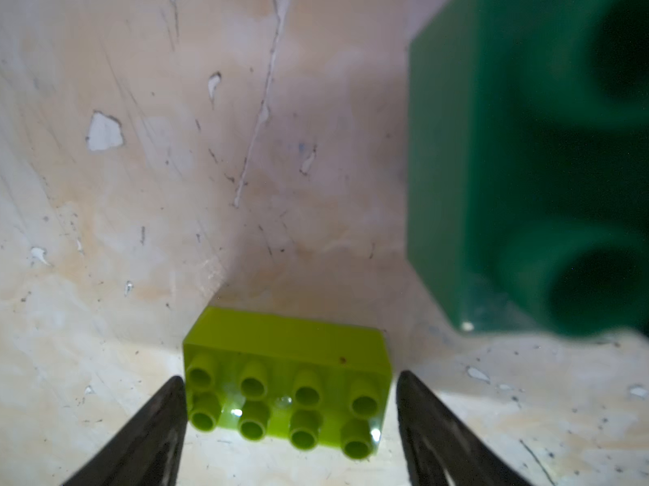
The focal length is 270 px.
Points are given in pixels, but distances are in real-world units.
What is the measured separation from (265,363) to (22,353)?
12.2 cm

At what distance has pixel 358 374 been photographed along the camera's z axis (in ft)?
0.267

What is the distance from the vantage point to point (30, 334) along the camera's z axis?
0.341 ft

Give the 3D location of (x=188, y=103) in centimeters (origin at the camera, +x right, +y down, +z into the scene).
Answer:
(-4.1, -3.9, 7.6)

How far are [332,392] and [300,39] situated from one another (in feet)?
0.306

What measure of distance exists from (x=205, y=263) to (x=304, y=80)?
64 mm

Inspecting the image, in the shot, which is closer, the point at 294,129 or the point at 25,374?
the point at 294,129

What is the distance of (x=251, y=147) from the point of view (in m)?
0.080

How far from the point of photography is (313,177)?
0.273 feet

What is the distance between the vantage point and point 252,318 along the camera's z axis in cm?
9.5

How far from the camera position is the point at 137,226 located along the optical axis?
8.8 centimetres

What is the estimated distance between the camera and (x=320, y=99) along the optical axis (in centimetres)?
7.6

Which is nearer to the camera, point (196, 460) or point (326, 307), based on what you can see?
point (326, 307)

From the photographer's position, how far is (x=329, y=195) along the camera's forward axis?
8.5 centimetres

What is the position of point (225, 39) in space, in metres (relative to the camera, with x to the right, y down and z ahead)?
(-0.028, -0.053, 0.071)

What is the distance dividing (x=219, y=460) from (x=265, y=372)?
0.258ft

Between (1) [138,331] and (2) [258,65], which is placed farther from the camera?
(1) [138,331]
